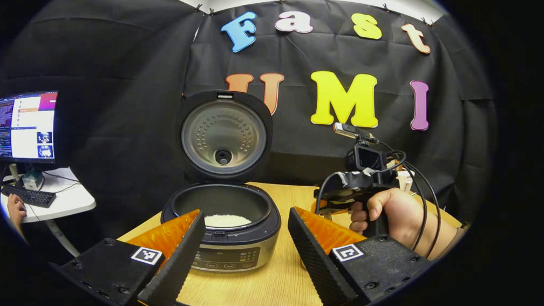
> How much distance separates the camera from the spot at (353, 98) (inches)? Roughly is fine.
29 inches.
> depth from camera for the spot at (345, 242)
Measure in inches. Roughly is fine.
3 inches.
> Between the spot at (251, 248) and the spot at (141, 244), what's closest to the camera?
The spot at (141, 244).
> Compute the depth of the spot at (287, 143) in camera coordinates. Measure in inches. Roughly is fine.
34 inches.
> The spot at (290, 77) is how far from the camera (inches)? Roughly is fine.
33 inches.
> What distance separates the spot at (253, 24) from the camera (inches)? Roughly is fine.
32 inches.
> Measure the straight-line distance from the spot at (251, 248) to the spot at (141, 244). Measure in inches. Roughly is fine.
7 inches.
